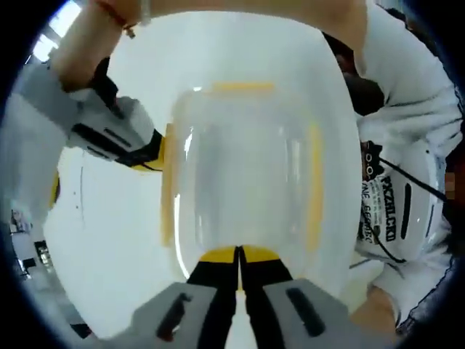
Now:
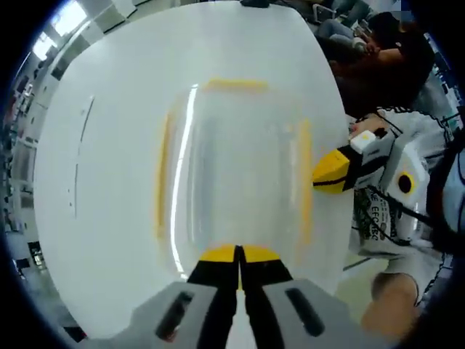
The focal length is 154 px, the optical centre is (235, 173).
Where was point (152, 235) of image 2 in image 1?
[159, 239]
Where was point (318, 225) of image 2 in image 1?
[325, 228]
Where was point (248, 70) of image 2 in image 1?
[251, 69]
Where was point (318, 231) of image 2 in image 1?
[325, 234]
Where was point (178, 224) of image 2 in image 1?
[184, 228]
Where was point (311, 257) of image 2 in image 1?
[317, 261]
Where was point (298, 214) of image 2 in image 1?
[305, 217]
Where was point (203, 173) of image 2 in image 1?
[208, 177]
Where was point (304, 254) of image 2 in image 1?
[310, 257]
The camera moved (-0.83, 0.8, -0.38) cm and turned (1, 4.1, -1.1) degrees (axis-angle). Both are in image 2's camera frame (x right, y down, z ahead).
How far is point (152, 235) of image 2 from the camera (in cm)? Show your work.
Same point in image 1: (159, 239)
Lens distortion: too large to triangulate
Estimated depth ≈ 19.2 cm
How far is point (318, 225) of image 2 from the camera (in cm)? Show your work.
Same point in image 1: (325, 228)
Lens distortion: too large to triangulate
Estimated depth ≈ 19.4 cm
